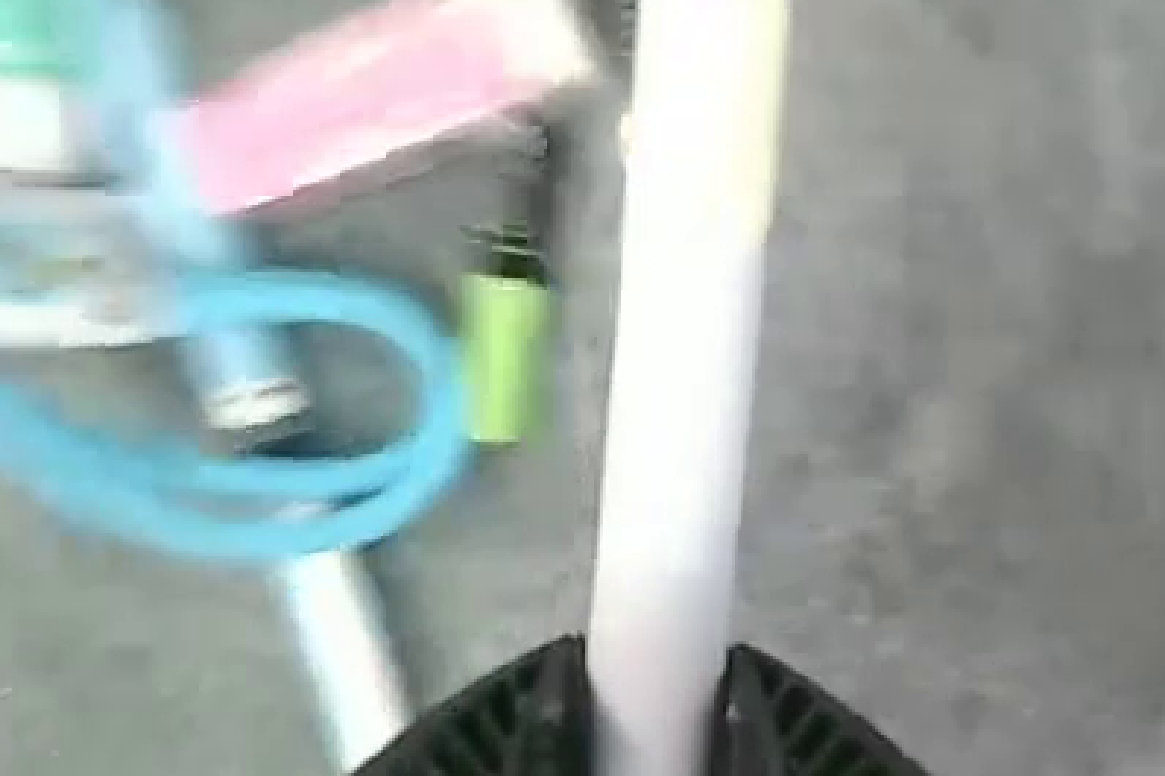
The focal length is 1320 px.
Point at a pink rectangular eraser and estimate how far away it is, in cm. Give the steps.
Position in the image: (425, 68)
Endpoints: (196, 175), (574, 1)
Apparent size = √((574 − 196)² + (175 − 1)²) = 416 px
True size ≈ 6.0 cm
Distance from the camera = focal length × true size ÷ apparent size = 1320 × 6.0 ÷ 416 = 19.0 cm
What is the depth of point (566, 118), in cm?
20.5
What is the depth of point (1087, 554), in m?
0.222
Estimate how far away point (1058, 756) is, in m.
0.225
